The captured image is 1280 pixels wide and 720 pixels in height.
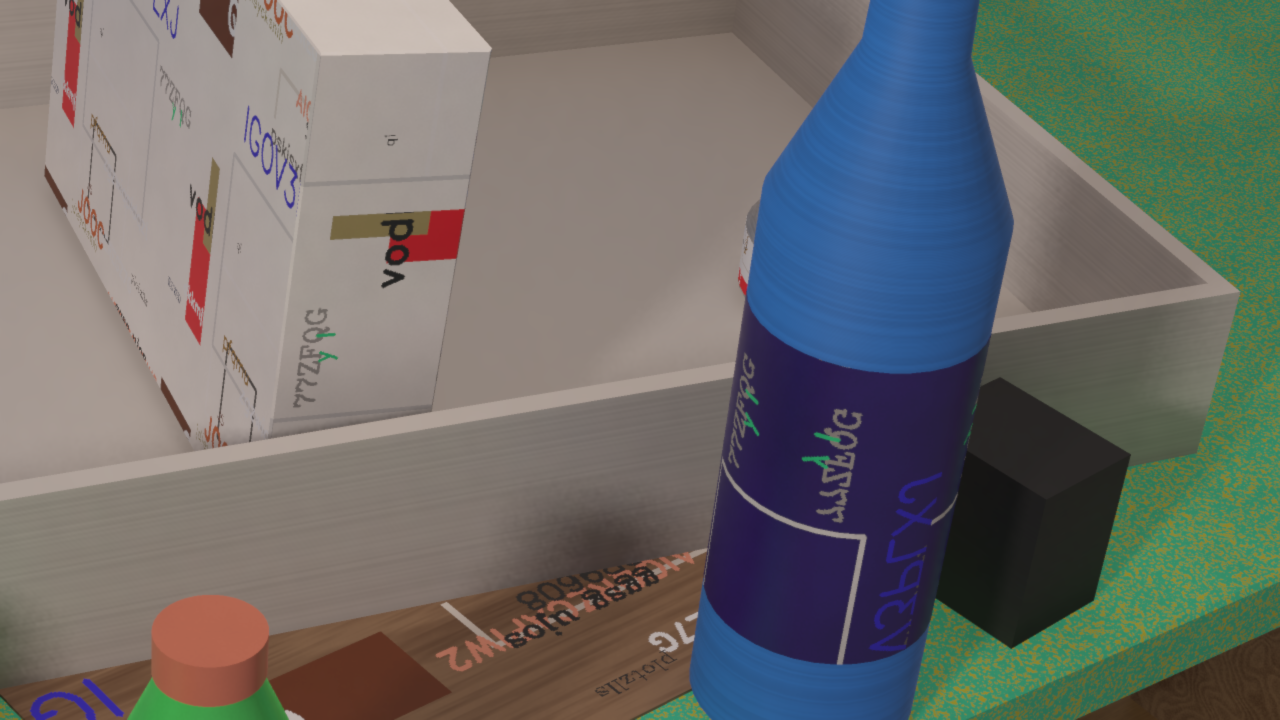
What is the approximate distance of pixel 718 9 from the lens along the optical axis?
4.218ft

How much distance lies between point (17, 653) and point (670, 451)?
0.231 metres

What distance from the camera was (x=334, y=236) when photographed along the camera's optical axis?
0.820 metres

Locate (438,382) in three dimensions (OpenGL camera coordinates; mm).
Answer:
(-79, -9, -991)

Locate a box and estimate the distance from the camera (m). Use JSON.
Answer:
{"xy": [271, 197], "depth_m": 0.830}

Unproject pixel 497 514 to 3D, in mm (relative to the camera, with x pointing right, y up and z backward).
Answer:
(-49, -53, -868)

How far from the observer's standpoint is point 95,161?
1.013 meters

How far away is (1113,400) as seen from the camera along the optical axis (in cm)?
97.4

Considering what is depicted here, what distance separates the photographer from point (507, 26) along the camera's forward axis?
123.6 centimetres

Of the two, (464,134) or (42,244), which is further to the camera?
(42,244)

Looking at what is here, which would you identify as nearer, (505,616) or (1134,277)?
(505,616)

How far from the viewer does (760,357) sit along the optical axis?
769mm

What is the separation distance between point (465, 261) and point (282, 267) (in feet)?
0.822

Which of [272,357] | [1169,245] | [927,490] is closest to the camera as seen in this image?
[927,490]

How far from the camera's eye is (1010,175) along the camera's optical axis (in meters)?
1.087

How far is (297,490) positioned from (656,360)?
0.767 ft

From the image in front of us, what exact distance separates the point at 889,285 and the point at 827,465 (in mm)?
65

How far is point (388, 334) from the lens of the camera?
2.789 ft
